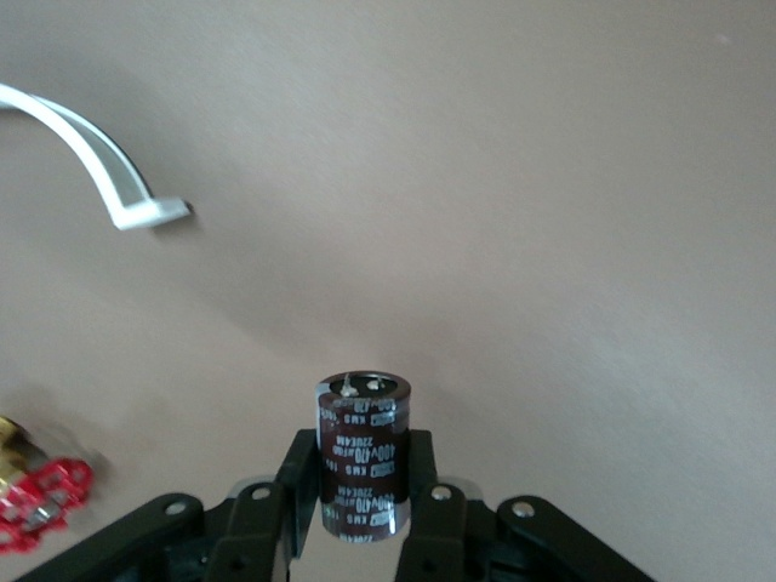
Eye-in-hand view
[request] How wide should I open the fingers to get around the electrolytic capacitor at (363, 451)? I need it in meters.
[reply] 0.027
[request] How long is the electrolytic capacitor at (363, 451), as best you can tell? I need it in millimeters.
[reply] 53
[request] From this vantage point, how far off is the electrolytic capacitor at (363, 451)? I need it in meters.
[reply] 0.140
